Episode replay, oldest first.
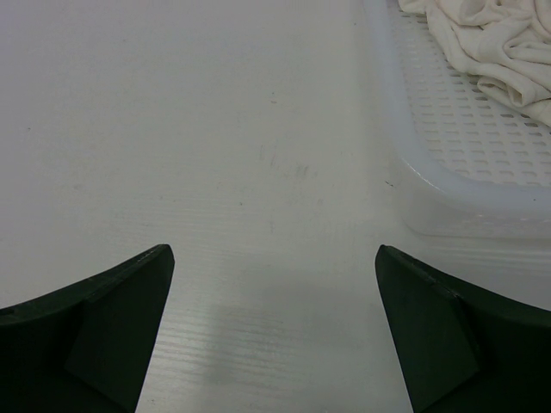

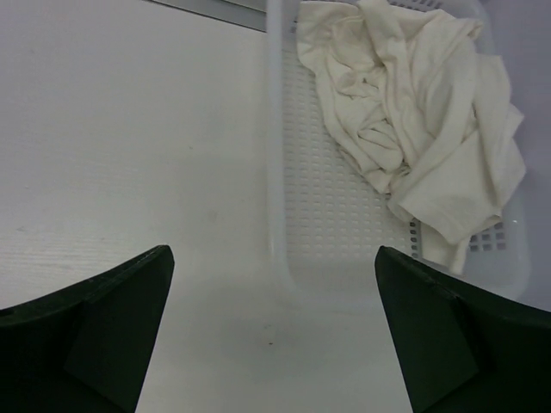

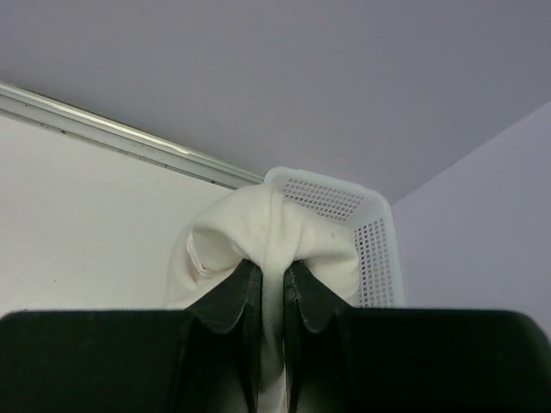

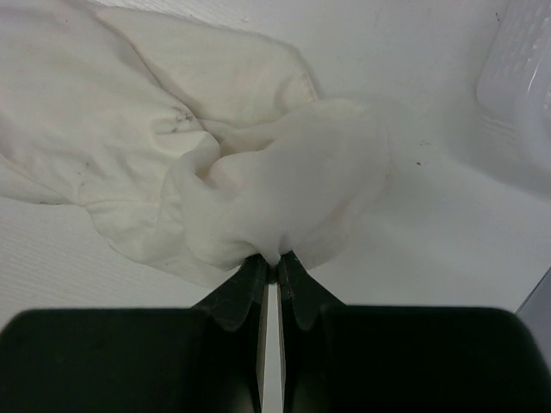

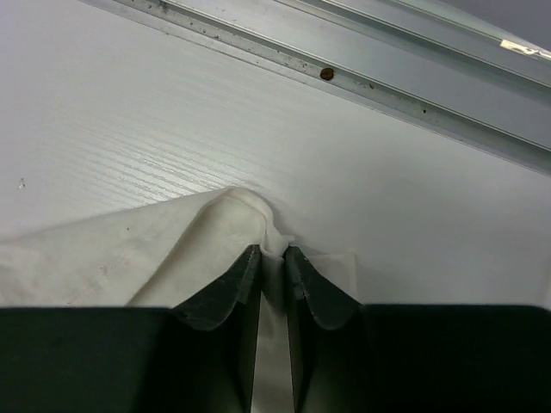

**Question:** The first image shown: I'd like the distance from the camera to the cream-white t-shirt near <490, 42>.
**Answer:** approx. 27.7cm

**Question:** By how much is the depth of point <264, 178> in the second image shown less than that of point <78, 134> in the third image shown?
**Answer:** 23.0cm

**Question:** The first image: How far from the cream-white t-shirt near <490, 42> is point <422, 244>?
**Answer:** approx. 18.8cm

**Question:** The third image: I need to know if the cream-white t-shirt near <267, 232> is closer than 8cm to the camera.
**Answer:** nope

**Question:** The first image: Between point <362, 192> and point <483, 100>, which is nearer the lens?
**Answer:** point <362, 192>

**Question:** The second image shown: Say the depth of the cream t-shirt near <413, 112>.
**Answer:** approx. 39.5cm

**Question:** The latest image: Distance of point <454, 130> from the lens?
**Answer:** approx. 17.5cm

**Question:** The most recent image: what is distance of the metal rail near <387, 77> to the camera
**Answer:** approx. 17.6cm

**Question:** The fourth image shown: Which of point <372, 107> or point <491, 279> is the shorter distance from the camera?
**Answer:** point <372, 107>

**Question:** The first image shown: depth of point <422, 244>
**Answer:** approx. 22.3cm

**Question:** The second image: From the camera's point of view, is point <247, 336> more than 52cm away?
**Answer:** nope

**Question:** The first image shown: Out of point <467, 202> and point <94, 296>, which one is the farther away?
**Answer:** point <467, 202>

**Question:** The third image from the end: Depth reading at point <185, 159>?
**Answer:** approx. 66.6cm

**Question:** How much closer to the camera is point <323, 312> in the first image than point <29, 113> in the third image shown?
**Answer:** 38.1cm

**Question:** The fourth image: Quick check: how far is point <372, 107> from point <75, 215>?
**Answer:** approx. 25.2cm

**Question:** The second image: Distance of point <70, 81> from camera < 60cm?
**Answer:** yep

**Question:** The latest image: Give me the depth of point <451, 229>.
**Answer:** approx. 15.0cm

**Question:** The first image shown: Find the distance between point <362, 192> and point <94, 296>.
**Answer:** approx. 19.4cm

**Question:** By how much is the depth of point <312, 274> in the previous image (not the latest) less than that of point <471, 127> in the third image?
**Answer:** 22.8cm

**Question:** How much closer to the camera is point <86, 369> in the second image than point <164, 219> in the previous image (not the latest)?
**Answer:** 14.0cm

